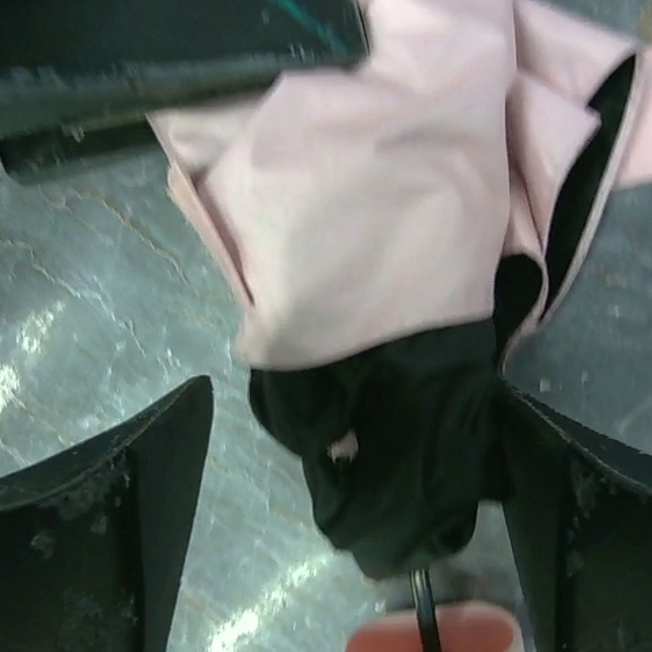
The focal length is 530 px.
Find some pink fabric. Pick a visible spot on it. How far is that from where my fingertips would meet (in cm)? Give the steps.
Where the fingertips would meet: at (348, 391), depth ≈ 14.9 cm
Pink fabric: at (356, 200), depth ≈ 9.7 cm
Ahead = object depth − fingertip depth = 9.7 − 14.9 = -5.2 cm
Right of the fingertips ≈ 0.2 cm
Down from the fingertips ≈ -4.1 cm
Straight-line distance = √(ahead² + right² + down²) = √((-5.2)² + 0.2² + (-4.1)²) = 6.6 cm
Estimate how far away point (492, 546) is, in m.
0.164
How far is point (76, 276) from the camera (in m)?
0.189
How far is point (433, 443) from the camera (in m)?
0.103
